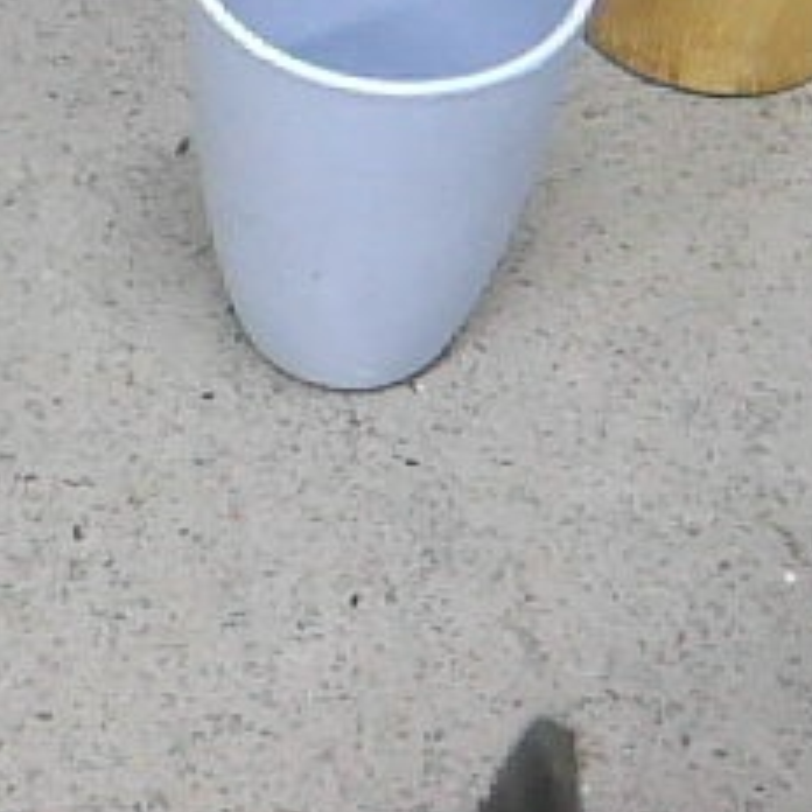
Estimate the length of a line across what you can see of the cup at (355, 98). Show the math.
Actual size ≈ 6.9 cm
Endpoints: (194, 98), (558, 98)
Size in pixels = 558 − 194 = 364 px
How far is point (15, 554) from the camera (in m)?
0.369
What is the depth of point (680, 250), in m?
0.425
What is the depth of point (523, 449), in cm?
39.1
